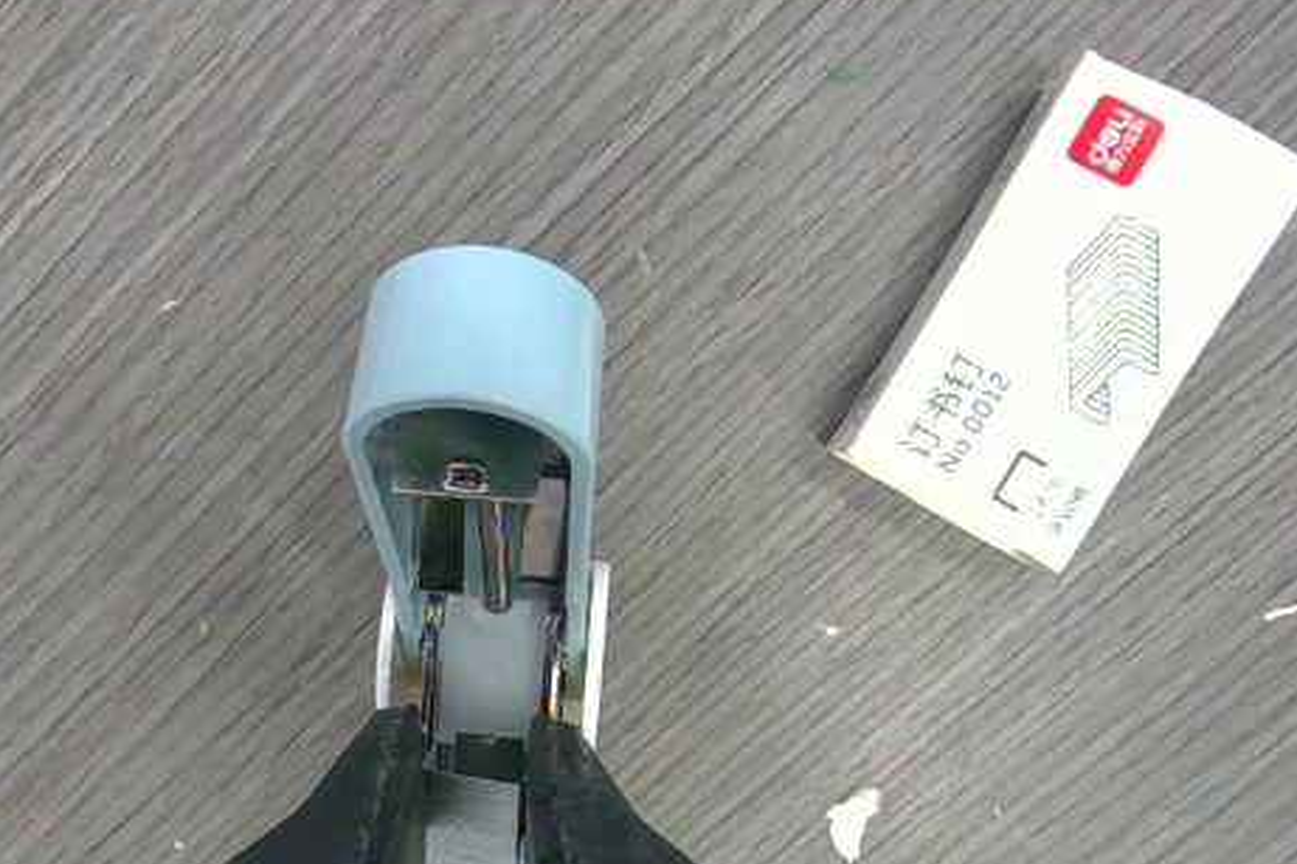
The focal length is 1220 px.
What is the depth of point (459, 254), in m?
0.103
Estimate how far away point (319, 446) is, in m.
0.170
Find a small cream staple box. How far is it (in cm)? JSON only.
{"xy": [1140, 201], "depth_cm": 13.9}
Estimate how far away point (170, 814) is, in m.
0.179
